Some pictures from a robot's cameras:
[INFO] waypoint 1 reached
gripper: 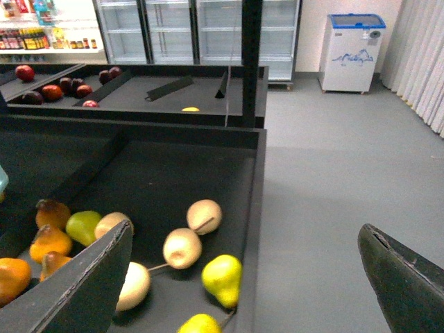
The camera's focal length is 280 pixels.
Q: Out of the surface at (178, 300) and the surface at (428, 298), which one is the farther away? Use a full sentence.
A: Checking the surface at (178, 300) against the surface at (428, 298), the farther from the camera turns out to be the surface at (178, 300).
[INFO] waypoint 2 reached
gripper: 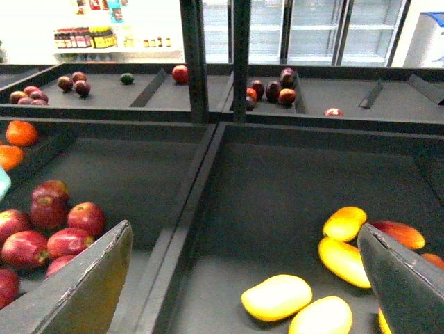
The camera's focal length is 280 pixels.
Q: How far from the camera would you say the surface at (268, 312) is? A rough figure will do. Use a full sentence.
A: From where the picture was taken, the surface at (268, 312) is about 43 cm away.
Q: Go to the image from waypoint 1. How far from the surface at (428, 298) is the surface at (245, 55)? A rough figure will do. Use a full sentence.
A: The distance from the surface at (245, 55) to the surface at (428, 298) is 87 cm.
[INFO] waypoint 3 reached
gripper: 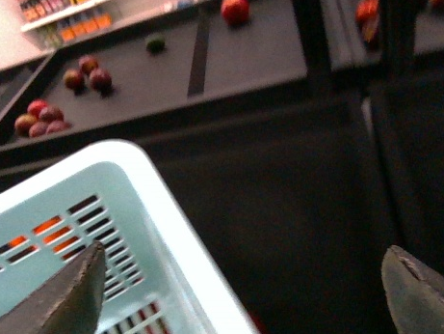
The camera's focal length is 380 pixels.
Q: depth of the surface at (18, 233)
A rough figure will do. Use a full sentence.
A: The surface at (18, 233) sits 27 cm from the camera.
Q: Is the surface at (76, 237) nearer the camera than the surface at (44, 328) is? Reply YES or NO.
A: NO
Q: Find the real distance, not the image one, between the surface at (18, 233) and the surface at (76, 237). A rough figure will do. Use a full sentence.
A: distance from the surface at (18, 233) to the surface at (76, 237) is roughly 6 cm
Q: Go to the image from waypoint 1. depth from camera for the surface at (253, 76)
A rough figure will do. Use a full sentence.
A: The surface at (253, 76) is at a depth of 88 cm.
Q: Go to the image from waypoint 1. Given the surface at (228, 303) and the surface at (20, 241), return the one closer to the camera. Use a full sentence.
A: The surface at (228, 303) and the surface at (20, 241) differ in depth, and the closer of them is the surface at (228, 303).
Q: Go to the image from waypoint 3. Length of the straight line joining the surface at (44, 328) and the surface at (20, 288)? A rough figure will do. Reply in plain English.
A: Straight-line distance, the surface at (44, 328) to the surface at (20, 288): 27 cm.
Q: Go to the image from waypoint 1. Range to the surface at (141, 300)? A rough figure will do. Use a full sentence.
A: The distance between the lens and the surface at (141, 300) is 50 cm.
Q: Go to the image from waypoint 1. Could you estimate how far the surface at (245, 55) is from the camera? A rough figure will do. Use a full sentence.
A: From where the picture was taken, the surface at (245, 55) is about 85 cm away.
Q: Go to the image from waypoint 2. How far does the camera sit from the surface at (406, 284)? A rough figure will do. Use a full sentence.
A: Along the camera's viewing axis, the surface at (406, 284) is 8 cm out.
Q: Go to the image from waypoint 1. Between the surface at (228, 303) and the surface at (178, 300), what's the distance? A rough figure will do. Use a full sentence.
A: The distance separating the surface at (228, 303) and the surface at (178, 300) is roughly 10 cm.
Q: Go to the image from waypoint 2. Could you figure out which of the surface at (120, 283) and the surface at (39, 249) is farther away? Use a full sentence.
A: Comparing the surface at (39, 249) and the surface at (120, 283), the more distant object is the surface at (39, 249).
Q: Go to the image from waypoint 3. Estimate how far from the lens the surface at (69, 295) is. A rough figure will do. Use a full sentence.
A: The surface at (69, 295) is at a depth of 7 cm.
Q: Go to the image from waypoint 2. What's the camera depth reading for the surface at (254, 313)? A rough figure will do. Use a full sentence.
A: From where the picture was taken, the surface at (254, 313) is about 44 cm away.
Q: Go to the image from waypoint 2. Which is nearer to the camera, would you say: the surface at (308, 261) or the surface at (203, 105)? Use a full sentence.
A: The nearer to the camera, of the surface at (308, 261) and the surface at (203, 105), is the surface at (308, 261).
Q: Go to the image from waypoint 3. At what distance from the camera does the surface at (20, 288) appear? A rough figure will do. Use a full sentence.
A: From the look of it, the surface at (20, 288) is 30 cm from the camera.
